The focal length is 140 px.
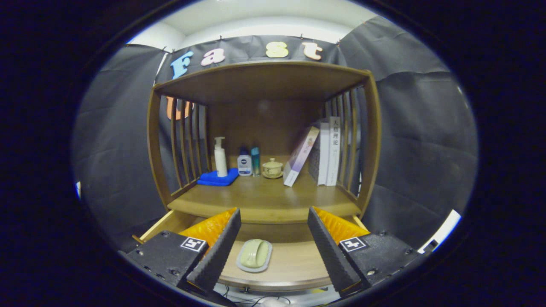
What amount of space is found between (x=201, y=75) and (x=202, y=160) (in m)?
0.43

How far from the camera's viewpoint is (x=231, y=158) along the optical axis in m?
0.61

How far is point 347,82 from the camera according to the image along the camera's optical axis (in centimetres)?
29.2

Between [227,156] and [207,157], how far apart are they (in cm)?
9.7

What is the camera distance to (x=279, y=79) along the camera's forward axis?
12.41 inches

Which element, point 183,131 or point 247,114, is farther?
point 247,114

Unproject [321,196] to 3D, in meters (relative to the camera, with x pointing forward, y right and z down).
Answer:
(0.380, 0.135, 0.144)

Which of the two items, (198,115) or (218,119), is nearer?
(198,115)

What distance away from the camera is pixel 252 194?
0.41 meters

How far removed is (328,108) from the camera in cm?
51.7

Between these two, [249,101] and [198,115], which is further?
[249,101]

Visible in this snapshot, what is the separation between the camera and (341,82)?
0.30m

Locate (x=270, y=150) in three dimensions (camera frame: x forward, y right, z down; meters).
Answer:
(0.602, -0.029, -0.024)

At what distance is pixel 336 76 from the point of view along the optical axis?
0.862ft

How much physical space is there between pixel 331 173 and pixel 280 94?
37.3cm

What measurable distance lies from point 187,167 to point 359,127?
1.15 meters

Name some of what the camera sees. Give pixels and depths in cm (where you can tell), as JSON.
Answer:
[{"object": "saucer", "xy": [277, 177], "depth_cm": 54.7}, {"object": "blue cloth", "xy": [216, 181], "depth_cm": 47.6}, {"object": "wooden drawer", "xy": [282, 268]}, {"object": "grey oval dish", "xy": [264, 266]}, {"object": "white pump bottle", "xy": [220, 157], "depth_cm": 52.8}]

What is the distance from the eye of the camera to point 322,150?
43.2cm
